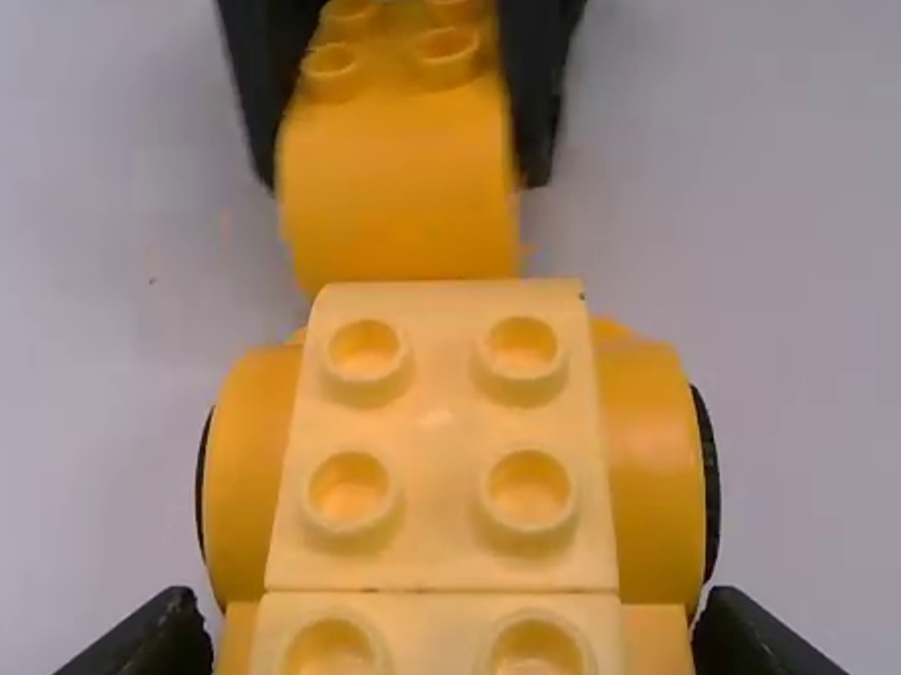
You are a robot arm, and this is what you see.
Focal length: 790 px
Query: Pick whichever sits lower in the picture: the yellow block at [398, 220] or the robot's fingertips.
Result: the robot's fingertips
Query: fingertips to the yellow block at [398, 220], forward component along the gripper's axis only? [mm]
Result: 36
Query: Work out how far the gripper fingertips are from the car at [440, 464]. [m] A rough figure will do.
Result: 0.03
